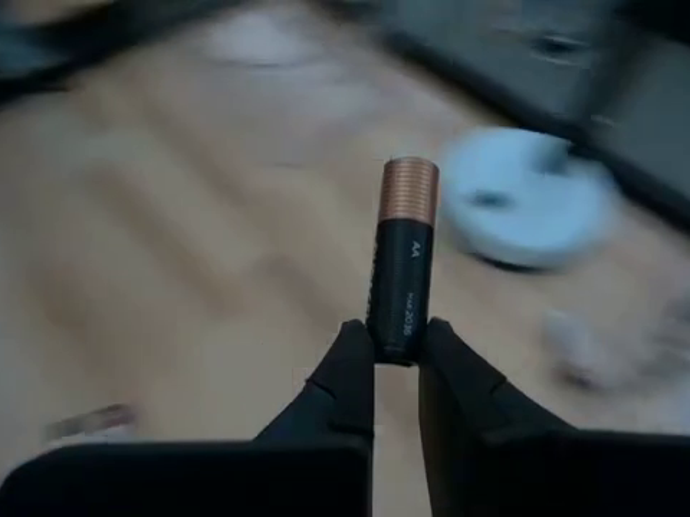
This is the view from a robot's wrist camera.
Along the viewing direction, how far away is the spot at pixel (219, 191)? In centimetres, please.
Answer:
38.9 cm
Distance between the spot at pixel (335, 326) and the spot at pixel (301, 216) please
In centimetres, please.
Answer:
10.1 cm
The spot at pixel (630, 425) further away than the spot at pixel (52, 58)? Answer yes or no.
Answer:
no
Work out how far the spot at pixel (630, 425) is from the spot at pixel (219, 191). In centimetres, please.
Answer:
33.8 cm
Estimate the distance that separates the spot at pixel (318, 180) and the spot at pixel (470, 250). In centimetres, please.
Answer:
13.9 cm
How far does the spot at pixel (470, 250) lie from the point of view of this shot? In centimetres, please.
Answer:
36.0 cm
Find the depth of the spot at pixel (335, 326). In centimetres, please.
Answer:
32.3 cm
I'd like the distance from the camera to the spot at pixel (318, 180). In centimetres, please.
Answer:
39.8 cm
